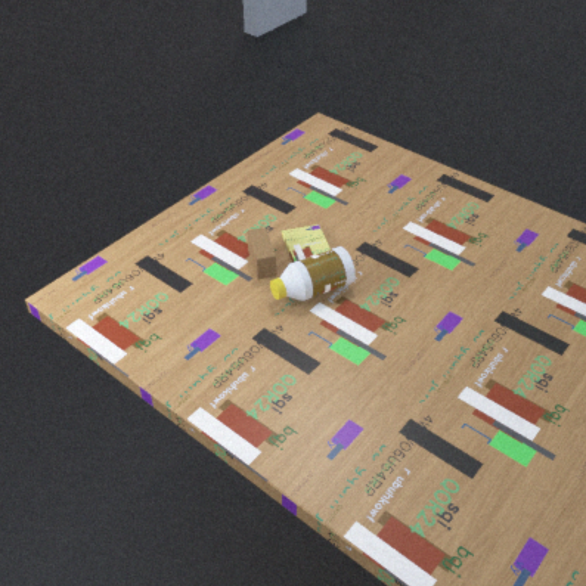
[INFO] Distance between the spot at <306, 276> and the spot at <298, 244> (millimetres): 128
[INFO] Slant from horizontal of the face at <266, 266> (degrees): 90
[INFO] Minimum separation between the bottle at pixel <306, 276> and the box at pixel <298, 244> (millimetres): 22
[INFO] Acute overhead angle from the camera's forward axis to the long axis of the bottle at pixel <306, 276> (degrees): 63
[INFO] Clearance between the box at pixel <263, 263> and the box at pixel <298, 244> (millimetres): 32
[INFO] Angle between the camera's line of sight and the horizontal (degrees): 44
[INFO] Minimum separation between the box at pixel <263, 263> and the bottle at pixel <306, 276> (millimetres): 25
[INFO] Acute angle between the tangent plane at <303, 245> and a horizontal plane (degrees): 0
